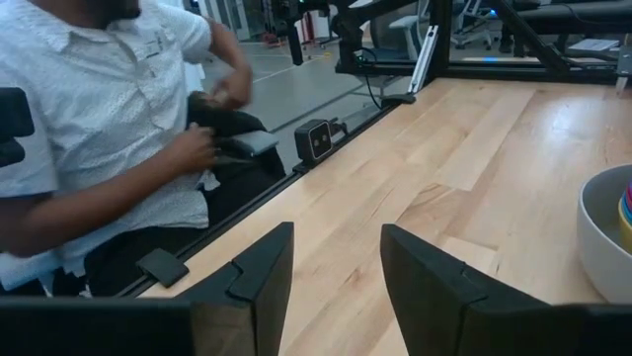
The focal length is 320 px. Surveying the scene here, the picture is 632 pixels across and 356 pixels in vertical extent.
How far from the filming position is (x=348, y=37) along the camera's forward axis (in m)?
0.84

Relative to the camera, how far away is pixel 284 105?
3.16 metres

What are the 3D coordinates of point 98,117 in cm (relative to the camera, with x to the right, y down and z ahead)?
(-29.2, -8.5, 43.1)

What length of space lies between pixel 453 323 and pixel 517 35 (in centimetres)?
73.9

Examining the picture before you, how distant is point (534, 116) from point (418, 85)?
241 mm

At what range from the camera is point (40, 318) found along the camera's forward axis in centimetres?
3.4

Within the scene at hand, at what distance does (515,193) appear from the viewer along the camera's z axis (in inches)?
13.55

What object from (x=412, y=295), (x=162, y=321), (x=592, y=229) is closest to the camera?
(x=162, y=321)

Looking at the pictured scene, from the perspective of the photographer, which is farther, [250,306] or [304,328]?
[304,328]

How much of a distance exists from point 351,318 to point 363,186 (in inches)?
7.31

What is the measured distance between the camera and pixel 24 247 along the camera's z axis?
38.7cm

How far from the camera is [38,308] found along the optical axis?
0.03 meters

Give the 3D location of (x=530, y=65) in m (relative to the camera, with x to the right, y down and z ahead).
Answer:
(0.448, -0.235, 0.651)

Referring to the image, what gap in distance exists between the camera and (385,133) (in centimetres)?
52.4

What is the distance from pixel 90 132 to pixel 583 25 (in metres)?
1.17

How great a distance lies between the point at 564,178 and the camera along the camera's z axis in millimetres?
354

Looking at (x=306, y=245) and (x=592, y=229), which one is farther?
(x=306, y=245)

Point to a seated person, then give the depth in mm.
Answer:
[99, 119], 432 mm
